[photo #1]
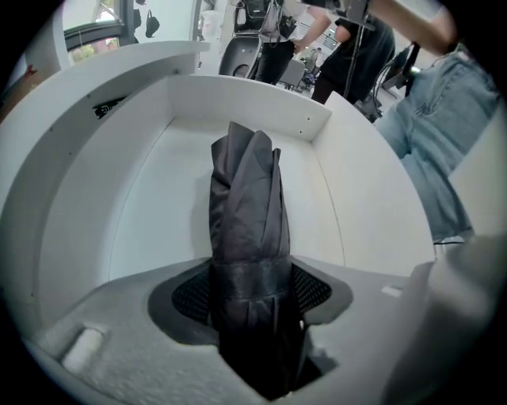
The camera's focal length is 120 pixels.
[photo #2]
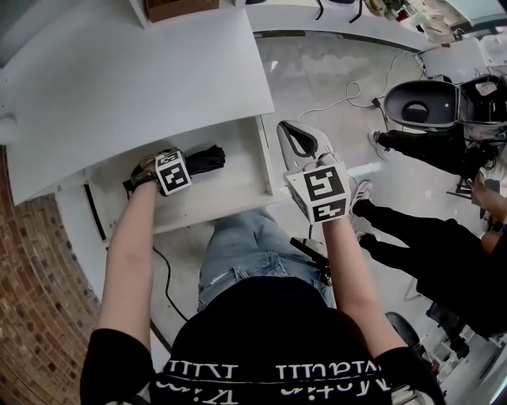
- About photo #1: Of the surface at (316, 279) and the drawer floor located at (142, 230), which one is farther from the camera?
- the drawer floor located at (142, 230)
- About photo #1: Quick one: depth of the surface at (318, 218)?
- approximately 14.6 cm
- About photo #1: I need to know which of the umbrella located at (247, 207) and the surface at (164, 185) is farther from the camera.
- the surface at (164, 185)
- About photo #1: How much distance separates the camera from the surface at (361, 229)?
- approximately 11.2 cm
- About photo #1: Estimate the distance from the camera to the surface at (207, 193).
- approximately 12.8 cm
